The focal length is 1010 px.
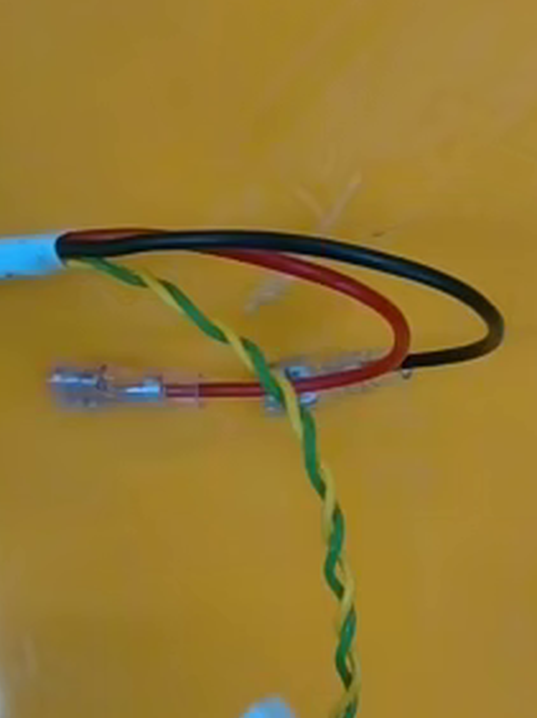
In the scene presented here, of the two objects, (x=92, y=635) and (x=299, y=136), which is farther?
(x=92, y=635)

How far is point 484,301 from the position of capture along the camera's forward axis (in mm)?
143

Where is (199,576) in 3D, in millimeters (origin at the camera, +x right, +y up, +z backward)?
(-11, -34, -161)

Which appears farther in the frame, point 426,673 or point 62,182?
point 426,673

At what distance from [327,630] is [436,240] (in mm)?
66

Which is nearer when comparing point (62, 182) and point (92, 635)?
point (62, 182)

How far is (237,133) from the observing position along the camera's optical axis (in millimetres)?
137

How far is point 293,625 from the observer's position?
0.163 metres

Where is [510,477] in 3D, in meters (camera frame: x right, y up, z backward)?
(0.037, -0.018, -0.153)

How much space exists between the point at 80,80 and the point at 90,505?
0.064m

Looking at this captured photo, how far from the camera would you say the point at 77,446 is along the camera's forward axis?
0.154 metres

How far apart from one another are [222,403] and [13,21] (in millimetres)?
60

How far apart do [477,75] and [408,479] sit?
0.200ft

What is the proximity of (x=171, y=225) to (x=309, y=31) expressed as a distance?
33 millimetres

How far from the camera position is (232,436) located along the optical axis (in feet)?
0.500

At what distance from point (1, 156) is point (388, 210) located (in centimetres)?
5.4

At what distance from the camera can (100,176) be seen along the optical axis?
140mm

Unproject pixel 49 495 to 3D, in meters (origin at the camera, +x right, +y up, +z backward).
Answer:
(-0.033, -0.021, -0.157)

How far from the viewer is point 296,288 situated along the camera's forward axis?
14.4 centimetres

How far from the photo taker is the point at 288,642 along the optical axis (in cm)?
16.4

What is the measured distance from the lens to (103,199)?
14.1 centimetres
